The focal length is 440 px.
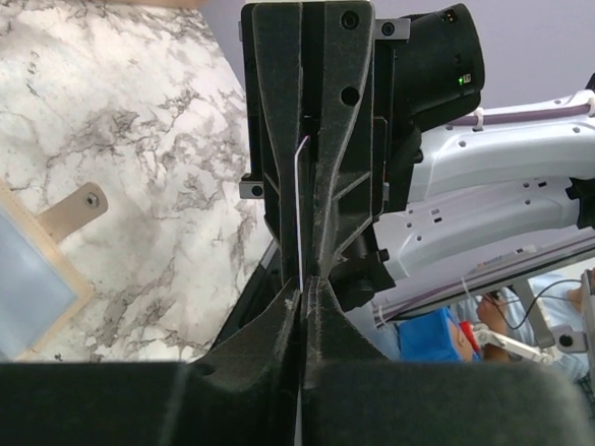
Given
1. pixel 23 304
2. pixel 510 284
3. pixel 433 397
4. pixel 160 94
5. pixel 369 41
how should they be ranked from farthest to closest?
pixel 510 284 > pixel 160 94 > pixel 23 304 > pixel 369 41 > pixel 433 397

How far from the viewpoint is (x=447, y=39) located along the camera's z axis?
260 millimetres

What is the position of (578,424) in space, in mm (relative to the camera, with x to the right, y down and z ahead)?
(20, 14, 29)

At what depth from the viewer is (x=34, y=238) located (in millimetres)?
285

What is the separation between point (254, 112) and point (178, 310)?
0.733 feet

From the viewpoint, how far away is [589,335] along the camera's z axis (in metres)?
0.679

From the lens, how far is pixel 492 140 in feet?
1.096

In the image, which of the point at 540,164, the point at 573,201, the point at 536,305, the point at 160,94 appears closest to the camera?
the point at 540,164

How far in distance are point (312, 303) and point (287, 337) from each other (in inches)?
0.88

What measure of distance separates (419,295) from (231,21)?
583 millimetres

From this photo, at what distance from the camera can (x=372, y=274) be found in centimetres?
45.7

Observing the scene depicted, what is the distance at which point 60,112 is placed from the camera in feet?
1.160

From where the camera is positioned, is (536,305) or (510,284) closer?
(510,284)

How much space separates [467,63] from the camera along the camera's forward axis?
0.865 ft

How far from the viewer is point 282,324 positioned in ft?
0.323

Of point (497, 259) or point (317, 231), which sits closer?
point (317, 231)

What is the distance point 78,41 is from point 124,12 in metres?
0.107

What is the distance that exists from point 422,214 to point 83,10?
38.0 centimetres

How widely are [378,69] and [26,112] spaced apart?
0.841ft

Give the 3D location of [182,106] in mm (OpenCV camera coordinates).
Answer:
(-132, -135, 522)

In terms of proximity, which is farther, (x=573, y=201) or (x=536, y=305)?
(x=536, y=305)

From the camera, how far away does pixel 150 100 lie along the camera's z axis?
0.468m

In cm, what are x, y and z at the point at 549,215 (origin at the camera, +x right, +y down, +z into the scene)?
(24.1, -0.7, 40.3)
